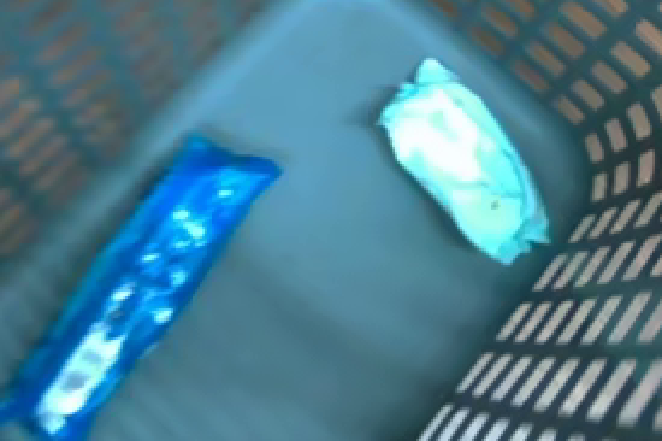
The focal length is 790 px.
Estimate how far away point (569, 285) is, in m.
0.411
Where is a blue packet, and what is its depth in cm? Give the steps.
Position in the image: (160, 256)
Opposite edges: (33, 435), (231, 153)
Size in pixels = √((231 − 33)² + (435 − 153)²) = 345 px
Actual size ≈ 17.5 cm
Distance = focal length × actual size / size in pixels = 790 × 17.5 / 345 = 40.1 cm
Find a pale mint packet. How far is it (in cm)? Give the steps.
Position in the image: (453, 148)
Opposite edges: (402, 88), (539, 242)
Size in pixels = √((539 − 402)² + (242 − 88)²) = 206 px
Actual size ≈ 12.4 cm
Distance = focal length × actual size / size in pixels = 790 × 12.4 / 206 = 47.6 cm
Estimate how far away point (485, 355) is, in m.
0.433
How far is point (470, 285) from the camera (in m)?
0.462
